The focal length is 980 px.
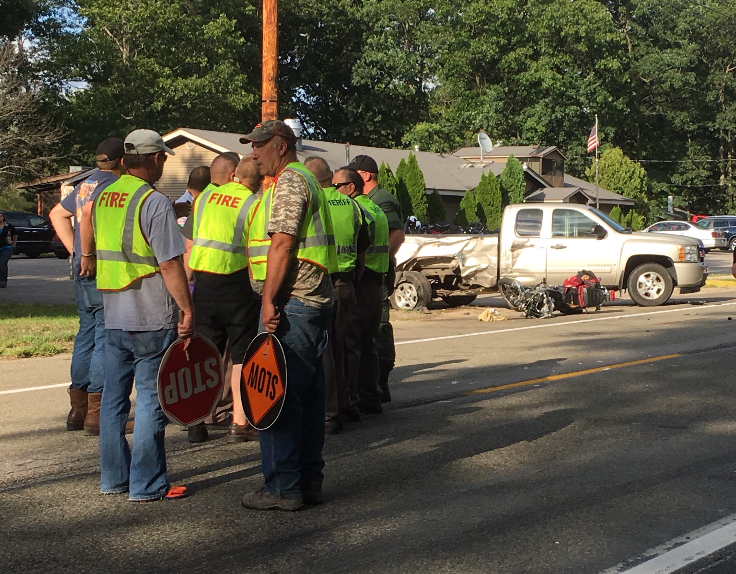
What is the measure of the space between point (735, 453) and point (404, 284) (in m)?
11.6

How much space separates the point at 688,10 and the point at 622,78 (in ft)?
27.7

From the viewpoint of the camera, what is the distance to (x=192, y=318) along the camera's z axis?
5.58 metres

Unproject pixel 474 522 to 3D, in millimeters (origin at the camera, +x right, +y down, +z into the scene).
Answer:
(567, 1257, 5230)

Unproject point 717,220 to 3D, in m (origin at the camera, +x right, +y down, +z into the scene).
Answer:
(17.45, -3.33, 49.09)

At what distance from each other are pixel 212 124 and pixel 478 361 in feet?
148

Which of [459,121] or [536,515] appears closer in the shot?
[536,515]

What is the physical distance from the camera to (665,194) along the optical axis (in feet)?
248

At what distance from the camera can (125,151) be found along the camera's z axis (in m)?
5.65

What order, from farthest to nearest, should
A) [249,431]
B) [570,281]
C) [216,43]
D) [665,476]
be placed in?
[216,43] > [570,281] > [249,431] > [665,476]

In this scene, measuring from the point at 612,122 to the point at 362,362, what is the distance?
64287 mm

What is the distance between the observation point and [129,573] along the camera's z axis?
14.8 feet

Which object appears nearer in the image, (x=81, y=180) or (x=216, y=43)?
(x=81, y=180)

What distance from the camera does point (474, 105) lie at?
67500 mm

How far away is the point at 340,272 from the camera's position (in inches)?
287

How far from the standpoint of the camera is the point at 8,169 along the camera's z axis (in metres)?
42.6

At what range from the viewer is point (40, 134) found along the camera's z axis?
143 ft

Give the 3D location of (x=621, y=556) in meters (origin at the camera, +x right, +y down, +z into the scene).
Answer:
(1.21, 1.28, 4.67)

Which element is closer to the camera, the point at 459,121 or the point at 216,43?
the point at 216,43

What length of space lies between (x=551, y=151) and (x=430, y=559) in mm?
55617

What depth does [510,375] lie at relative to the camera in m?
10.3

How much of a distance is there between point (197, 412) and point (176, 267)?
2.87ft

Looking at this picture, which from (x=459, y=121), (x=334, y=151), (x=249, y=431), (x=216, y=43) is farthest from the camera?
(x=459, y=121)
